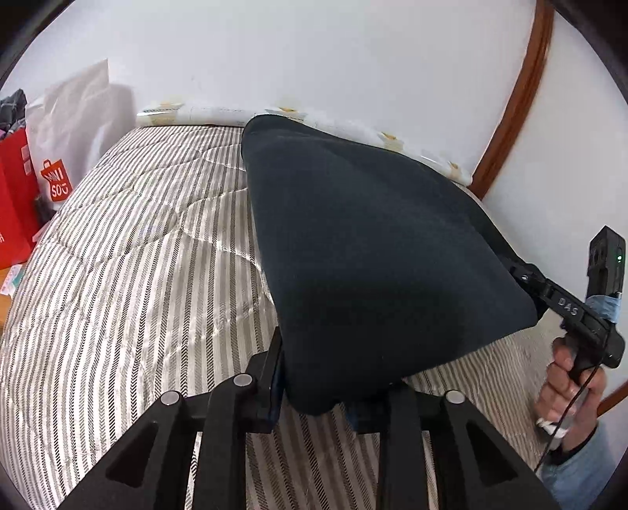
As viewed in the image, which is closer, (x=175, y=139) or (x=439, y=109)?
(x=175, y=139)

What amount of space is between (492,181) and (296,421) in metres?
0.824

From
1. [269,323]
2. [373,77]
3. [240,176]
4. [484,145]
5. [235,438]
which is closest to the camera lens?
[235,438]

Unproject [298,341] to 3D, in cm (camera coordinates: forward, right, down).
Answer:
(9.1, -0.5, 2.7)

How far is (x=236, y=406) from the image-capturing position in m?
0.065

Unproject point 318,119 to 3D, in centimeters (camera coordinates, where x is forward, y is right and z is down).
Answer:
(41.3, 1.5, -30.4)

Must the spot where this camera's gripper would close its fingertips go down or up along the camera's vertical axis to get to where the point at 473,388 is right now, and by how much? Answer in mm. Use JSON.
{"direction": "down", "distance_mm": 62}

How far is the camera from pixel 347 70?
13.79 inches

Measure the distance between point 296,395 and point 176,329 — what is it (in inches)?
3.49

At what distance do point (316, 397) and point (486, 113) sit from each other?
0.785 m

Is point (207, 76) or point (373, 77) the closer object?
point (207, 76)

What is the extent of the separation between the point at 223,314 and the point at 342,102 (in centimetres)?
47.2

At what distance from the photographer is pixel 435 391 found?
0.144 m

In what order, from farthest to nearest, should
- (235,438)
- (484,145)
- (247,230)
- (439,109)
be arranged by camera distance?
(484,145)
(439,109)
(247,230)
(235,438)

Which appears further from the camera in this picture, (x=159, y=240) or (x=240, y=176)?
(x=240, y=176)

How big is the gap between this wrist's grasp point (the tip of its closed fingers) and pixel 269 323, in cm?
3.3

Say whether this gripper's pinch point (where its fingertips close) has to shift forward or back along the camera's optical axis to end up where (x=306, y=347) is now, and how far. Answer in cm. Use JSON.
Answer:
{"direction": "back", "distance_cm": 4.1}

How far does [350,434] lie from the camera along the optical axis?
114mm

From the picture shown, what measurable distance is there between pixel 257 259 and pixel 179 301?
0.224 feet

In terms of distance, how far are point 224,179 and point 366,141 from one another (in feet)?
1.156

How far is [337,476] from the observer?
0.311ft

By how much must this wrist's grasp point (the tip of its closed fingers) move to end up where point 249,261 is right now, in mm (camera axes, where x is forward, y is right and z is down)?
(50, -47, -42)

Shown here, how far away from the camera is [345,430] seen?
11.5 cm

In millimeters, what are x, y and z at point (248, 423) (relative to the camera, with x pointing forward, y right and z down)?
(65, -20, 49)

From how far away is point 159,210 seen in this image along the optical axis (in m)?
0.192

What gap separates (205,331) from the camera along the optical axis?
0.134 metres

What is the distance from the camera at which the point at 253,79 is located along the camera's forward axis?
337 mm
